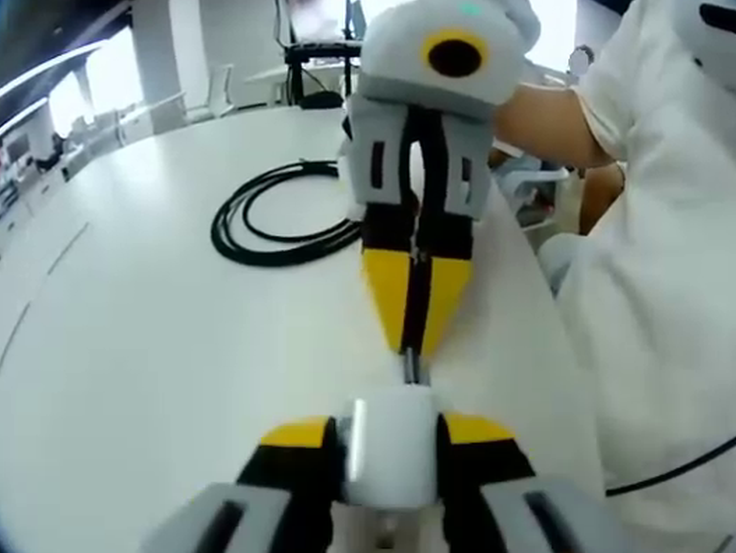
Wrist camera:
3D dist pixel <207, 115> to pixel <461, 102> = 120.5 inches.
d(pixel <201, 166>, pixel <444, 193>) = 15.2 inches.
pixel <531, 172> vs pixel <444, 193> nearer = Pixel <444, 193>.
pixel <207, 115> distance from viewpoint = 88.6 inches.
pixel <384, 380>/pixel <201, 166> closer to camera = Pixel <384, 380>.
